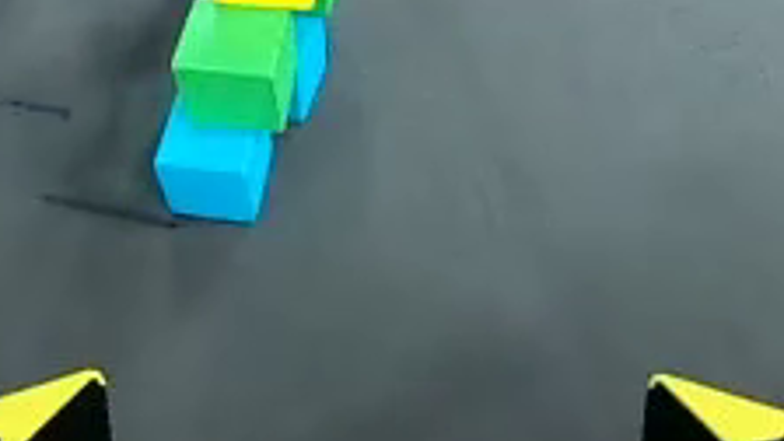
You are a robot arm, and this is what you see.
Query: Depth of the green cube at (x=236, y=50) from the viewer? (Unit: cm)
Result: That's 21 centimeters.
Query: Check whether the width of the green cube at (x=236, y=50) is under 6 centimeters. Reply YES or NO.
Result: YES.
